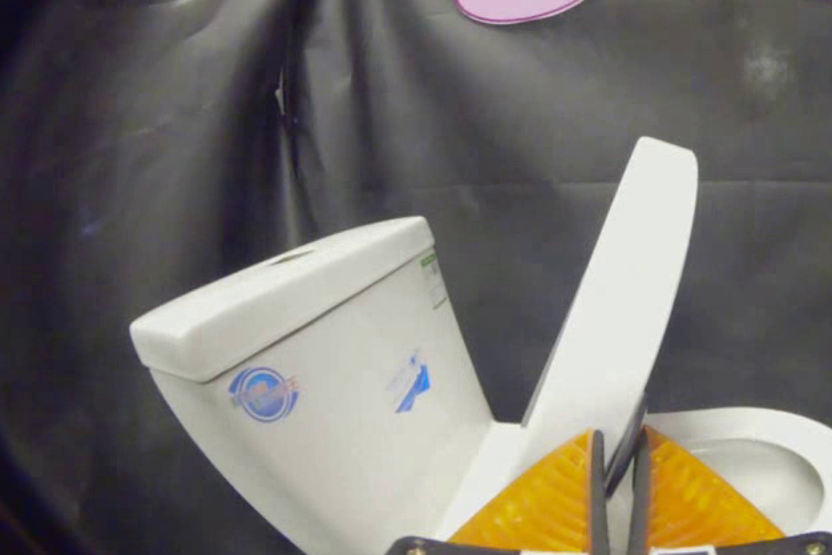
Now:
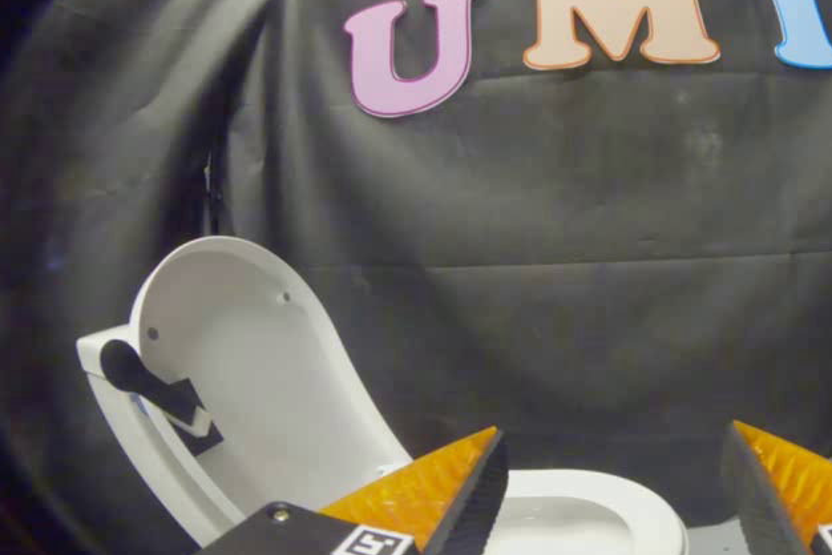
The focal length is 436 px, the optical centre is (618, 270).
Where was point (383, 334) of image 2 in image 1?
[499, 261]
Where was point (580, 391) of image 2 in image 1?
[718, 319]
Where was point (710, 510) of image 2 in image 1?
hidden
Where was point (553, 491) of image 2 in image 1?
[726, 426]
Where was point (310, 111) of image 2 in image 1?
[402, 23]
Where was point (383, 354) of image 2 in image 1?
[497, 283]
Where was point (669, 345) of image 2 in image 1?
[812, 271]
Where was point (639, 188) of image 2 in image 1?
[792, 109]
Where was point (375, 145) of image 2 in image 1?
[488, 54]
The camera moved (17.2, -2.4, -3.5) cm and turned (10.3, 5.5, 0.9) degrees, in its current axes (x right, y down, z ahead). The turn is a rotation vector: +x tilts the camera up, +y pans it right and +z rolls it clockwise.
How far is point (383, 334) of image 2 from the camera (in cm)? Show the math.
In image 1: (499, 261)
Lens distortion: too large to triangulate
Estimated depth ~ 74.0 cm
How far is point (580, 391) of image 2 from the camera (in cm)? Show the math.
In image 1: (718, 319)
Lens distortion: too large to triangulate
Estimated depth ~ 74.9 cm
